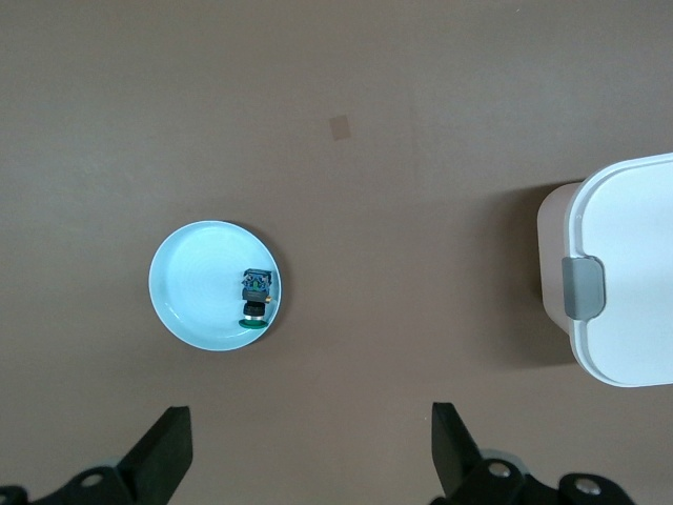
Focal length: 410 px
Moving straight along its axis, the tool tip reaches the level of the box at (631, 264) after 23.8 cm.
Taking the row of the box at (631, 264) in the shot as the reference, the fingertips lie below it.
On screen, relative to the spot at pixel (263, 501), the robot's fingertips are higher.
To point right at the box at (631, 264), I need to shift 29.7 cm right and 3.4 cm up.
